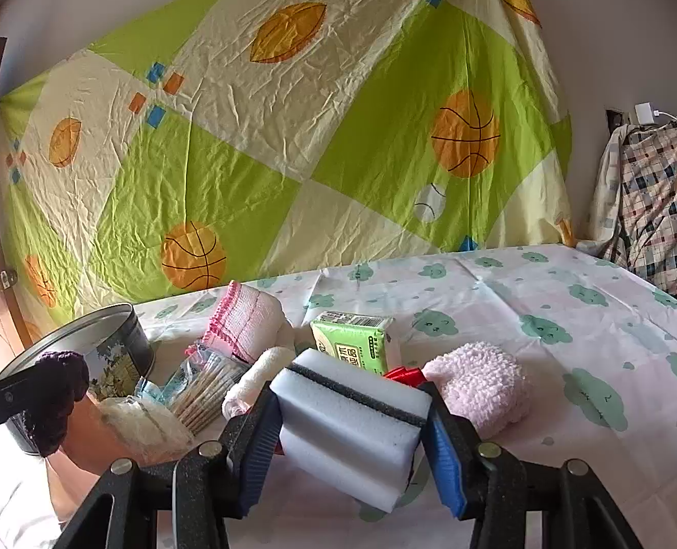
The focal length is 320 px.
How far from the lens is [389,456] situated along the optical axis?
85 millimetres

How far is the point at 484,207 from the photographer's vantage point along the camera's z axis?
0.523m

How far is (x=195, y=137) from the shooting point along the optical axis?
1.610ft

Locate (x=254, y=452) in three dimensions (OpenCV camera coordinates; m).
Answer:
(-0.024, 0.050, 0.077)

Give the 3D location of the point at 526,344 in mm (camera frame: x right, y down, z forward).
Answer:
(168, 58, 239)

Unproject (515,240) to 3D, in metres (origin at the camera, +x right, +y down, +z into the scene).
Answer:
(0.339, -0.074, 0.534)

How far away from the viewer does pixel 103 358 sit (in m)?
0.242

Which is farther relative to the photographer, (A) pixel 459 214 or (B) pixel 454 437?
(A) pixel 459 214

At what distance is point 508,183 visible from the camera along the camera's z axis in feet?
1.650

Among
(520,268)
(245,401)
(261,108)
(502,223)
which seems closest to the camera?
(245,401)

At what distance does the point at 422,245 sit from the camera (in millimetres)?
558

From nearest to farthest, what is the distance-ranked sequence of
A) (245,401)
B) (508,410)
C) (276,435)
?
1. (276,435)
2. (508,410)
3. (245,401)

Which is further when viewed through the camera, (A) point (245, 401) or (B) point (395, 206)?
(B) point (395, 206)

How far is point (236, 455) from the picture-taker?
0.071m

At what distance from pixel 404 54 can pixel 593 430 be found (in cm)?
57.3

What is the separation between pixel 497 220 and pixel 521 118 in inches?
8.14

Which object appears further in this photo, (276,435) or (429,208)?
(429,208)

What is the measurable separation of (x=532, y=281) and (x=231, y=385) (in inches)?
15.17

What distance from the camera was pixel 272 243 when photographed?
1.880 ft

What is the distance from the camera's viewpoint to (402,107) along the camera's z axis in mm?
482

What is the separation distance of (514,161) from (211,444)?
0.605m

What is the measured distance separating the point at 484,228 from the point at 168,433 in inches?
22.29

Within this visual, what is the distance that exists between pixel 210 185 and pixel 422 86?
410 millimetres
